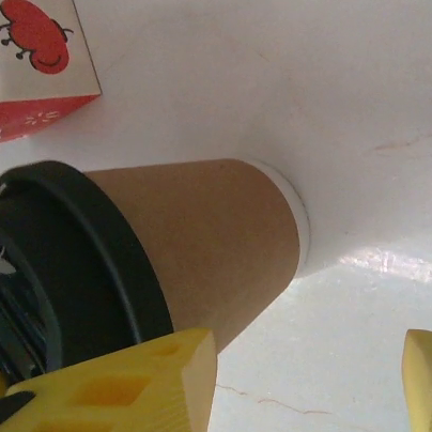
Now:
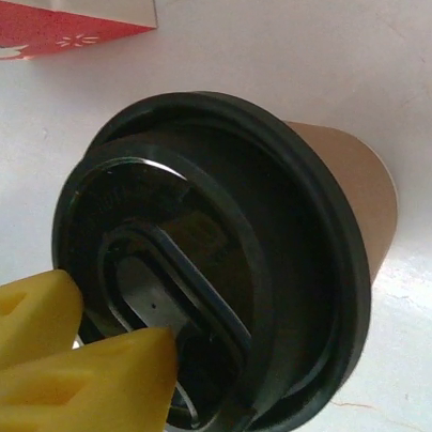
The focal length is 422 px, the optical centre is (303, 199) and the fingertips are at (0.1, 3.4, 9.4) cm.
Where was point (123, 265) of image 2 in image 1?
out of view
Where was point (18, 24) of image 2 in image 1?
out of view
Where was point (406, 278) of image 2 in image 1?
[326, 286]
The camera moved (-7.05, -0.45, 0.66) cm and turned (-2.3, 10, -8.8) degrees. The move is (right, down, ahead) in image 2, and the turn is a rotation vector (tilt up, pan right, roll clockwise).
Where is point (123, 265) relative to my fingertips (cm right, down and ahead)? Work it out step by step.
Same point in image 1: out of view, so can't triangulate
Depth: about 9.6 cm
Right of the camera = (x - centre x) * depth / focal length = (123 - 303) * 9.6 / 422 = -4.1 cm
Down from the camera = (y - centre y) * depth / focal length = (265 - 199) * 9.6 / 422 = 1.5 cm
Offset = (right, down, depth) - fingertips = (-4.1, 1.5, 9.6) - (0.1, 3.4, 9.4) = (-4.2, -1.9, 0.2) cm
Would closing now pinch that exact spot? maybe
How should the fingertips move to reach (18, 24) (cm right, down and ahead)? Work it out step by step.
Same point in image 1: out of view, so can't triangulate
Depth: about 16.6 cm
Right of the camera: about -11.4 cm
Down from the camera: about -7.0 cm
Offset = (right, down, depth) - fingertips = (-11.4, -7.0, 16.6) - (0.1, 3.4, 9.4) = (-11.5, -10.4, 7.2) cm
Would closing now pinch that exact spot? no
